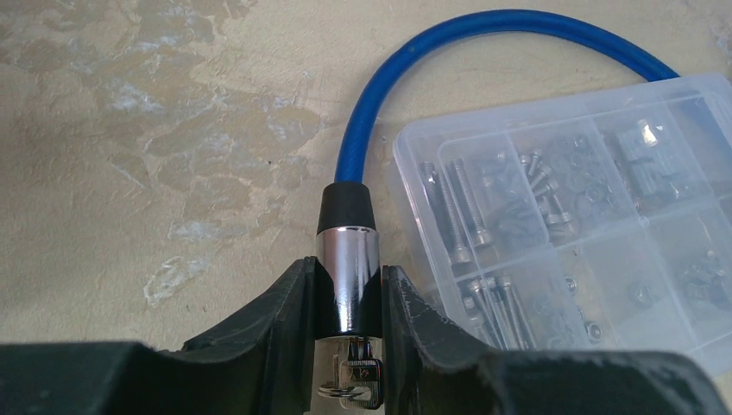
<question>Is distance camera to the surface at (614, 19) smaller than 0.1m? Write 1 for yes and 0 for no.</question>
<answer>0</answer>
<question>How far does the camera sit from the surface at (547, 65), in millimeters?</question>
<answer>Estimated at 242mm.</answer>
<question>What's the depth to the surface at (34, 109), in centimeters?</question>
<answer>Approximately 16.5cm.</answer>
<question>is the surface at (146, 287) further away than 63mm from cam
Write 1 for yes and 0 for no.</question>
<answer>1</answer>
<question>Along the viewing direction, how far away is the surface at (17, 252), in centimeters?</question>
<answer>The depth is 14.7cm.</answer>
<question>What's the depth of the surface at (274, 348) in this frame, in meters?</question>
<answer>0.068m.</answer>
